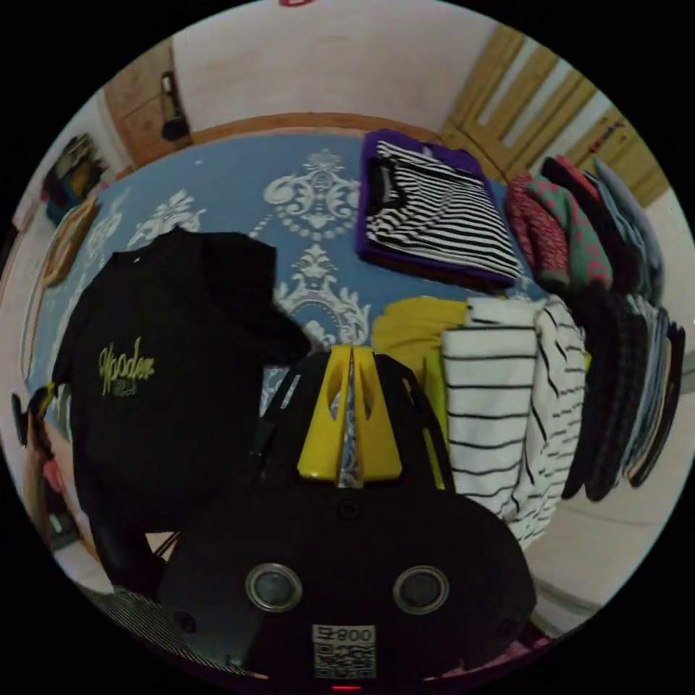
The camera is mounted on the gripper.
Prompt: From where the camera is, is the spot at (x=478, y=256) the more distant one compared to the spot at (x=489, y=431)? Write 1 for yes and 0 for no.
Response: 1

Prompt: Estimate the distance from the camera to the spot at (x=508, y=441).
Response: 134 mm

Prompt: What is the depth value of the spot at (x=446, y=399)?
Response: 174 mm

